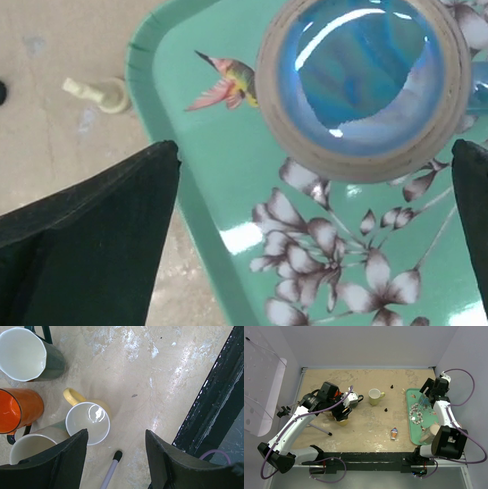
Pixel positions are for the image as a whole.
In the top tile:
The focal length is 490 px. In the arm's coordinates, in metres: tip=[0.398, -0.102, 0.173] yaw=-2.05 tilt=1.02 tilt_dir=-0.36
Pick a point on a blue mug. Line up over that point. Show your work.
Blue mug: at (363, 74)
Spot straight below the gripper: (360, 185)
Gap right in the picture ≈ 0.014 m
Gap up in the picture ≈ 0.039 m
Picture right, in the arm's axes = (cos(yaw), sin(yaw)) = (cos(-2.05), sin(-2.05)) = (-0.461, -0.887)
Picture up, in the arm's axes = (-sin(yaw), cos(yaw)) = (0.887, -0.461)
Move = gap right × picture right + gap up × picture up = 0.014 × (-0.461, -0.887) + 0.039 × (0.887, -0.461) = (0.028, -0.030) m
Goal = tip + move = (0.398, -0.102) + (0.028, -0.030) = (0.426, -0.132) m
Distance to move = √(0.028² + (-0.030)²) = 0.041 m
Lined up already (within 0.02 m)? 0.041 ≥ 0.02, so no
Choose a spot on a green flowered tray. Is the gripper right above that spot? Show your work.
Green flowered tray: at (201, 153)
Spot straight below the gripper: (360, 185)
Gap right in the picture ≈ -0.101 m
Gap up in the picture ≈ 0.021 m
Picture right, in the arm's axes = (cos(yaw), sin(yaw)) = (cos(-2.05), sin(-2.05)) = (-0.461, -0.887)
Picture up, in the arm's axes = (-sin(yaw), cos(yaw)) = (0.887, -0.461)
Move = gap right × picture right + gap up × picture up = -0.101 × (-0.461, -0.887) + 0.021 × (0.887, -0.461) = (0.065, 0.080) m
Goal = tip + move = (0.398, -0.102) + (0.065, 0.080) = (0.463, -0.022) m
Distance to move = √(0.065² + 0.080²) = 0.103 m
Lined up (within 0.02 m)? 0.103 ≥ 0.02, so no
